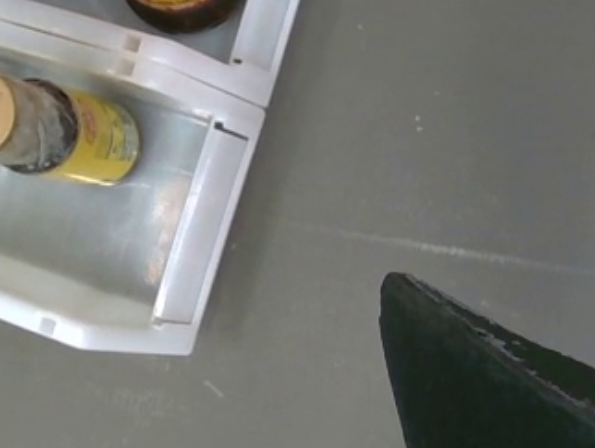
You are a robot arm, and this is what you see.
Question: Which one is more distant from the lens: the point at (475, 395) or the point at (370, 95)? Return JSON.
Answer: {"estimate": "point at (370, 95)"}

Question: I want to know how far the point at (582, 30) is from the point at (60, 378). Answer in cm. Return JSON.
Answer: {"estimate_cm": 31.3}

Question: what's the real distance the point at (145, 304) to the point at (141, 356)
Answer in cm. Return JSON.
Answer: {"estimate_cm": 2.8}

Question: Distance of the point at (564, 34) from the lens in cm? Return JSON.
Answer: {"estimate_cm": 36.6}

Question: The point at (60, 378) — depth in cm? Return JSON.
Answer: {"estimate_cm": 37.0}

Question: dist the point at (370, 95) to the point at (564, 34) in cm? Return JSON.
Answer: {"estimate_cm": 9.5}

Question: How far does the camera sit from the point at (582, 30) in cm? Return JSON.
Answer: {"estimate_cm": 36.6}

